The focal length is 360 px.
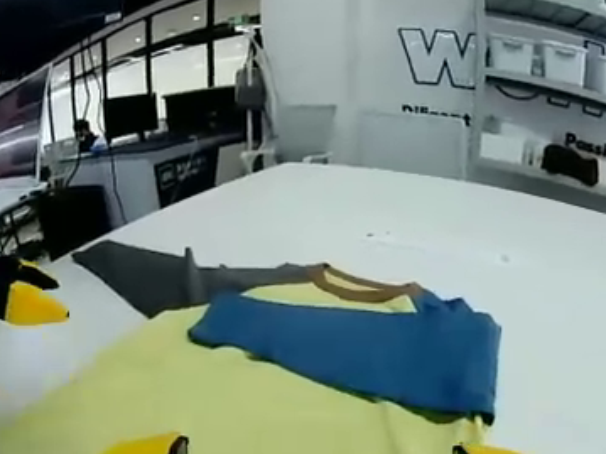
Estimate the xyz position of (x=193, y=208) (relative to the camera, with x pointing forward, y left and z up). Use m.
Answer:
(0.765, 0.241, 0.045)

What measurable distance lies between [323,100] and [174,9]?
8.498 ft

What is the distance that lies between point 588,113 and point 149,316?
290.4 cm

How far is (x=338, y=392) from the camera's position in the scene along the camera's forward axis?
0.852 feet

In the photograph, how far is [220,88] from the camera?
3.303m

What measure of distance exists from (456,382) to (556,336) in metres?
0.169

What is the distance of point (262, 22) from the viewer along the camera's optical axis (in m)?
2.486

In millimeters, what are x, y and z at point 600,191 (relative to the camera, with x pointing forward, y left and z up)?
(1538, -1705, 289)

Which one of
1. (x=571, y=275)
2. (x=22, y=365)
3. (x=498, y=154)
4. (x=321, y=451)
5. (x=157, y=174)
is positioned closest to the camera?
(x=321, y=451)

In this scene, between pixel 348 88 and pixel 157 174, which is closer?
pixel 157 174

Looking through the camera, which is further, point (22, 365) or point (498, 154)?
point (498, 154)

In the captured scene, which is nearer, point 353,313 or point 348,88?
point 353,313

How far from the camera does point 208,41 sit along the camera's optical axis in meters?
3.491

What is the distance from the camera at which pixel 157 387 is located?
0.260m

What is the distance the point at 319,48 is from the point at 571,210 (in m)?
2.108

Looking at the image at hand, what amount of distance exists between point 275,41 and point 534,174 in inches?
79.39

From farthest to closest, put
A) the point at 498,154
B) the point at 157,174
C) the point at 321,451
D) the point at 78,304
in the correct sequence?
the point at 157,174
the point at 498,154
the point at 78,304
the point at 321,451

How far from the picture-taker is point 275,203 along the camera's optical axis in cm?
77.5

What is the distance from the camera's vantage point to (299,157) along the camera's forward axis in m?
2.503

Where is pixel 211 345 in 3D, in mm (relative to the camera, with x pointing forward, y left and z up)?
(314, 86, -109)

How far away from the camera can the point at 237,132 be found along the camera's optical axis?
8.818 feet

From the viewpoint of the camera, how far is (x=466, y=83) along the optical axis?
2.286 m

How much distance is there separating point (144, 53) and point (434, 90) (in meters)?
3.495
